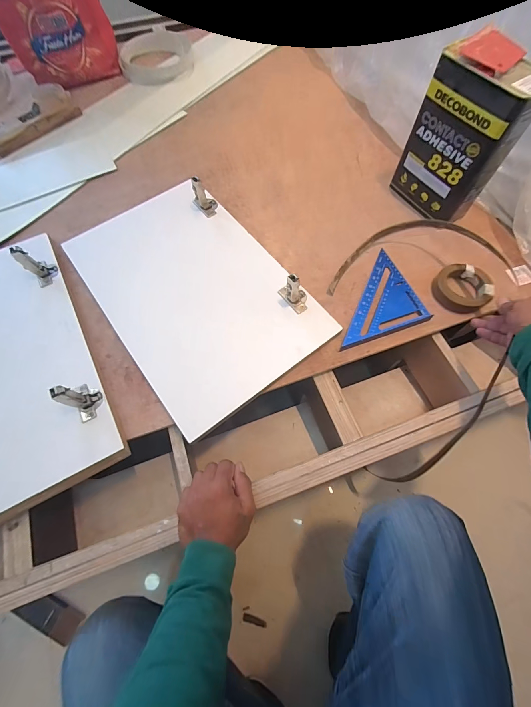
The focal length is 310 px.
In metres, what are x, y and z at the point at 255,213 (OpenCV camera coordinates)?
(-0.022, -0.310, 0.694)

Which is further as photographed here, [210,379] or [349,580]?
[210,379]

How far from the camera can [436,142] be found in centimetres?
57.2

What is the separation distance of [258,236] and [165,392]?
37.6 cm

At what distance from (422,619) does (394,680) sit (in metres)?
0.067

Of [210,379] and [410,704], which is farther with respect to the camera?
[210,379]

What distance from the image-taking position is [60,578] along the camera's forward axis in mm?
432

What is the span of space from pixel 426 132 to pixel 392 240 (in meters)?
0.194

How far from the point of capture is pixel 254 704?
0.497 metres

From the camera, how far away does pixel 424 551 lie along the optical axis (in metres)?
0.366

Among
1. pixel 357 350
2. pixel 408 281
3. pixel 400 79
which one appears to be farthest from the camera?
pixel 400 79

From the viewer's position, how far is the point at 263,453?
0.636 meters

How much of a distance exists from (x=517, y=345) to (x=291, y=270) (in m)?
0.390

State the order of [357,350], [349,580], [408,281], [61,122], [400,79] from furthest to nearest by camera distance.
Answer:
1. [61,122]
2. [400,79]
3. [408,281]
4. [357,350]
5. [349,580]

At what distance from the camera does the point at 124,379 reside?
537 mm

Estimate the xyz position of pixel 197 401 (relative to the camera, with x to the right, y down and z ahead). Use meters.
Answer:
(-0.127, 0.090, 0.586)

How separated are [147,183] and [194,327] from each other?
0.397 m

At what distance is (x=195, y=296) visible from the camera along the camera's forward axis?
23.41 inches

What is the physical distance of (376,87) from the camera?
0.761 meters

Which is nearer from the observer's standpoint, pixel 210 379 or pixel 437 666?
pixel 437 666

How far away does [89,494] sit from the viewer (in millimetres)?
605

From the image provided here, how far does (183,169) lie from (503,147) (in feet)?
2.107

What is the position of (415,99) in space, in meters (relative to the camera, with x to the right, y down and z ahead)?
(0.329, -0.558, 0.687)
